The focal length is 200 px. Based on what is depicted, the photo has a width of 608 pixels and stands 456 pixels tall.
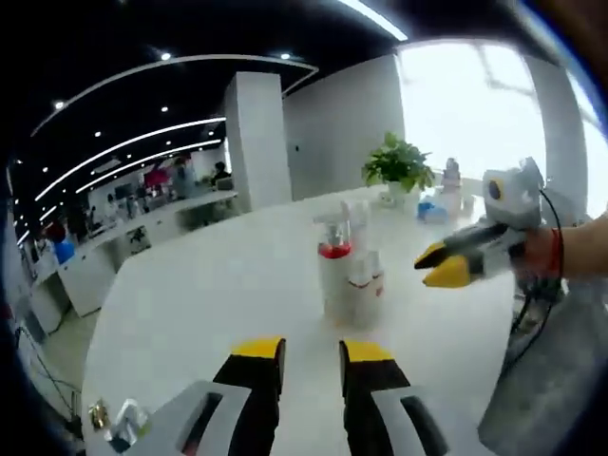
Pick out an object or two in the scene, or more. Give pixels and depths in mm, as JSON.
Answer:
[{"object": "potted plant", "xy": [399, 166], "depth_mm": 868}]

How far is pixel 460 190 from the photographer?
0.687m

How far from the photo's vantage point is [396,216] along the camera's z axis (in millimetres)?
790

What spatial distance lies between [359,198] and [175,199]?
3.662m

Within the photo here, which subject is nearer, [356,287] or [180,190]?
[356,287]

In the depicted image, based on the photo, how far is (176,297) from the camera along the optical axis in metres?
0.399

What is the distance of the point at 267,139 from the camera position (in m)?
2.447

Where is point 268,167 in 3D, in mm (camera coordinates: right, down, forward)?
(-633, -1122, 2605)

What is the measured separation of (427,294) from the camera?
1.118 ft

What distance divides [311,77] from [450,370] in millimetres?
3657

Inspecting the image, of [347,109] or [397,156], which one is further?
[347,109]

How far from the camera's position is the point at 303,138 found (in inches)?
120.78

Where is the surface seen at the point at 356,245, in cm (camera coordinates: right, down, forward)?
(6.0, -0.4, 28.0)

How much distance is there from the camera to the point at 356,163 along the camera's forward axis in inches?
99.06

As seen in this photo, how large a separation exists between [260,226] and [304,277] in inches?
18.02

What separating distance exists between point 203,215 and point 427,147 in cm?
328.1

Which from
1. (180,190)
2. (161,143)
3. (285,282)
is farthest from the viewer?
(161,143)

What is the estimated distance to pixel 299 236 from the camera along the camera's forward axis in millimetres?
682
